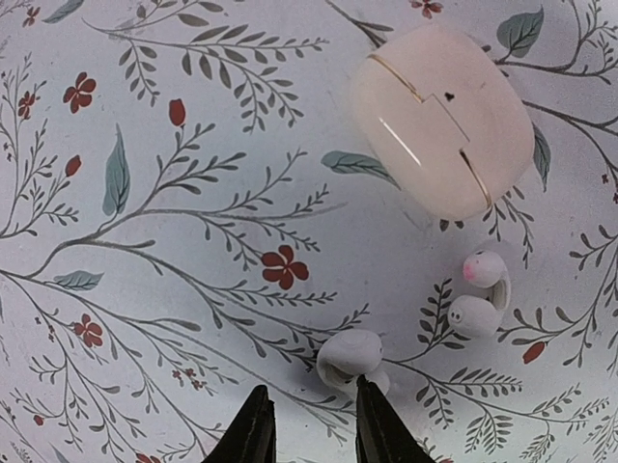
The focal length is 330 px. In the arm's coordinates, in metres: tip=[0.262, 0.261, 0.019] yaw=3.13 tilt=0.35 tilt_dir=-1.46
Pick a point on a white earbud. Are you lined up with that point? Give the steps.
White earbud: pixel (475, 317)
Spot straight below the gripper: (316, 377)
Gap right in the picture ≈ 0.050 m
Gap up in the picture ≈ 0.025 m
Picture right, in the arm's axes = (cos(yaw), sin(yaw)) = (cos(3.13), sin(3.13)) = (-1.000, 0.012)
Picture up, in the arm's axes = (-sin(yaw), cos(yaw)) = (-0.012, -1.000)
Move = gap right * picture right + gap up * picture up = 0.050 * (-1.000, 0.012) + 0.025 * (-0.012, -1.000) = (-0.050, -0.024) m
Goal = tip + move = (0.262, 0.261) + (-0.050, -0.024) = (0.212, 0.237) m
Length of the move = sqrt((-0.050)^2 + (-0.024)^2) = 0.055 m
Lined up (within 0.02 m)? 0.055 >= 0.02, so no
